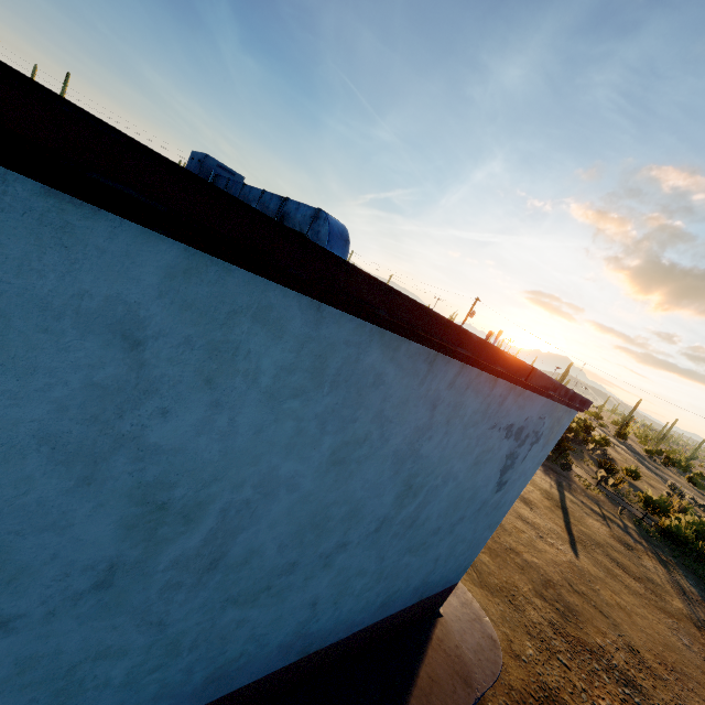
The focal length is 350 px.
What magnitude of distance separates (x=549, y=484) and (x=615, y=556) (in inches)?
202

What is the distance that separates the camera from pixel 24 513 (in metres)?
1.61

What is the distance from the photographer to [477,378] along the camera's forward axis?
3.50 metres

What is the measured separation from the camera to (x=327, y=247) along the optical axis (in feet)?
15.1

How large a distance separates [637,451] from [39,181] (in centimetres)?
8919

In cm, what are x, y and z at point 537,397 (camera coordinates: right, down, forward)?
(245, 59, 469)

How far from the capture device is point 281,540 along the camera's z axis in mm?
2859

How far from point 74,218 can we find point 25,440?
3.13ft

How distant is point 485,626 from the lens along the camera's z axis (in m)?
7.32

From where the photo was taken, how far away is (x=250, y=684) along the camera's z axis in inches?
148

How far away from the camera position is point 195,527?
225 centimetres

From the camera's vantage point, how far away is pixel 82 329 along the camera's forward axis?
55.6 inches

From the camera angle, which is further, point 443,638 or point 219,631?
point 443,638

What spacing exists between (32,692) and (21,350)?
2.29 meters

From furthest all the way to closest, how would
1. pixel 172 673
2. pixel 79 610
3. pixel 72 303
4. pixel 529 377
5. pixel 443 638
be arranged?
1. pixel 443 638
2. pixel 529 377
3. pixel 172 673
4. pixel 79 610
5. pixel 72 303

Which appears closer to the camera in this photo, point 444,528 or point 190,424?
point 190,424

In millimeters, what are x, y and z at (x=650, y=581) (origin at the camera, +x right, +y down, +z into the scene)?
(12019, 9220, 14219)

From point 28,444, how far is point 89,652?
1.71 meters

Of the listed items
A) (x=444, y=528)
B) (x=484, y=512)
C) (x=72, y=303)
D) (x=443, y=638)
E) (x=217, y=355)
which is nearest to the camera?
(x=72, y=303)

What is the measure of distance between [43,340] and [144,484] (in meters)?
0.93

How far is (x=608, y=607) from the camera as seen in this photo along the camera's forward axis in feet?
34.4

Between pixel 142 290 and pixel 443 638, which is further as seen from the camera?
pixel 443 638

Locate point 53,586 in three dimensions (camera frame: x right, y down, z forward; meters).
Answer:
(-1.59, 1.24, 1.87)
